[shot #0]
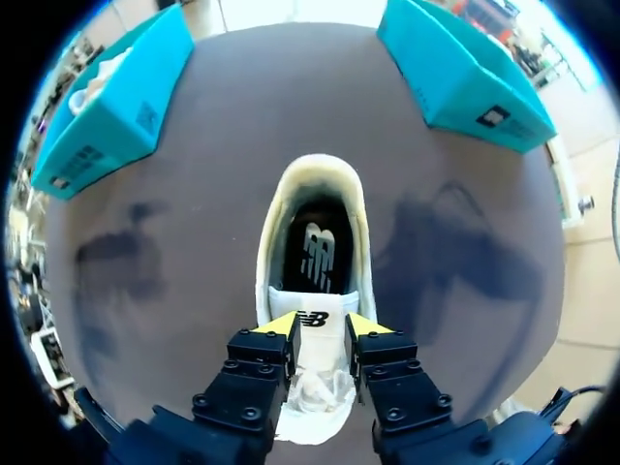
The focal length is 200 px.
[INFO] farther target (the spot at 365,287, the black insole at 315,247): the black insole at 315,247
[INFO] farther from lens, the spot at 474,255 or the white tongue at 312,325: the spot at 474,255
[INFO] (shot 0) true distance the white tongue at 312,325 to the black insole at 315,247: 0.074 m
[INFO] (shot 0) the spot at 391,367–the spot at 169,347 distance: 0.270 m
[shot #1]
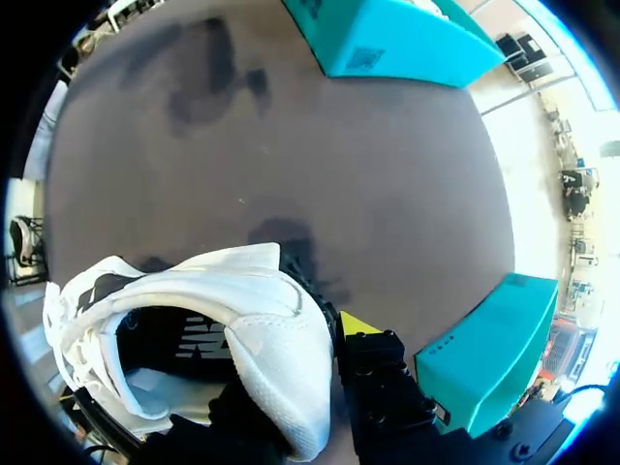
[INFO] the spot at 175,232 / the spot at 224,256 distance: 0.114 m
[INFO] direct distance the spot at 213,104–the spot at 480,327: 0.484 m
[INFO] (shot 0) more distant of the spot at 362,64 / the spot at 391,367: the spot at 362,64
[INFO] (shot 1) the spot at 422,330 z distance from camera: 0.251 m
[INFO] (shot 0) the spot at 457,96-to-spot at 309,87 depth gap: 0.060 m
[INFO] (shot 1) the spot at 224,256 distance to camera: 0.118 m
